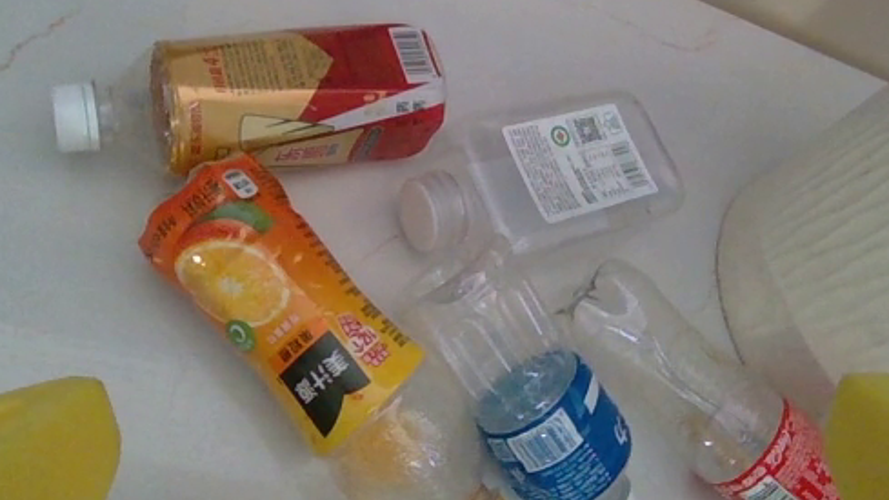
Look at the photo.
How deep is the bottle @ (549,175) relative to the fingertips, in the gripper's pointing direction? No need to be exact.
Approx. 28 cm
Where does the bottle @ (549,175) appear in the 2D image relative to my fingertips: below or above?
Above
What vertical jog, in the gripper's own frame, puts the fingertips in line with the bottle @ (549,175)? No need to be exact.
11 cm down
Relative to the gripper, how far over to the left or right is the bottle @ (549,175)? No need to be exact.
5 cm to the right
